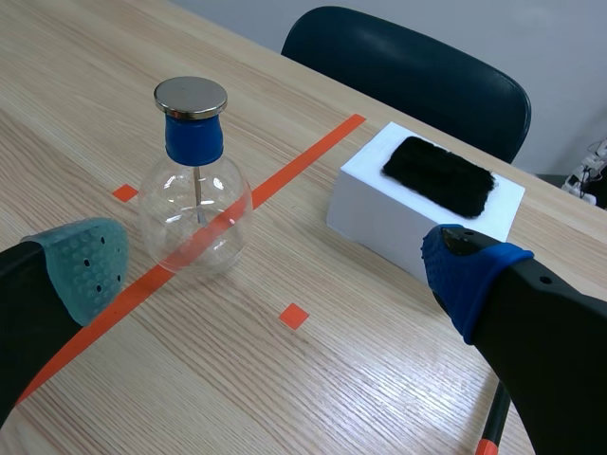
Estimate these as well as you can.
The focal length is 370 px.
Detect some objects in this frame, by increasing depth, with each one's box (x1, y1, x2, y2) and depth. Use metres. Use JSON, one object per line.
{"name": "black stick", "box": [479, 382, 511, 447], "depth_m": 0.258}
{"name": "clear glass bottle", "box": [138, 77, 251, 275], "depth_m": 0.272}
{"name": "white box", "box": [326, 122, 524, 282], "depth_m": 0.348}
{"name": "dark blue chair", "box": [282, 7, 531, 163], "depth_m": 0.580}

